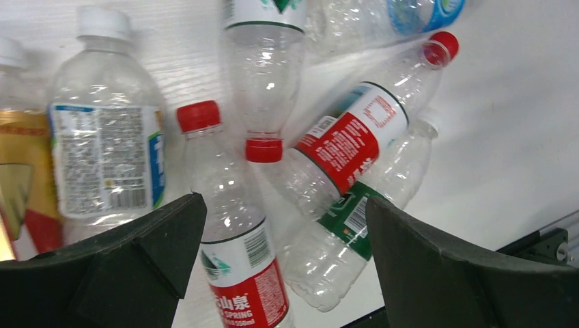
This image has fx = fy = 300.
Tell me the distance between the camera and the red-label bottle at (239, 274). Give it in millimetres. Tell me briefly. Depth: 230 millimetres.
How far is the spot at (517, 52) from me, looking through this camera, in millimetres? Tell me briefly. Estimated at 381 millimetres.
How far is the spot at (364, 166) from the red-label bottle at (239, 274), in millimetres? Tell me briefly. I'd say 137 millimetres.
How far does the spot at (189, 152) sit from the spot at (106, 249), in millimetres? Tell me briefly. Best guess: 151 millimetres.
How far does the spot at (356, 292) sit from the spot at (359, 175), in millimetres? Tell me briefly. Roughly 172 millimetres.
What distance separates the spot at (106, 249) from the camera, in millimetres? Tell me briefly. Estimated at 78 millimetres.
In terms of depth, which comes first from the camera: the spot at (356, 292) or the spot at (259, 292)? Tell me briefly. the spot at (259, 292)
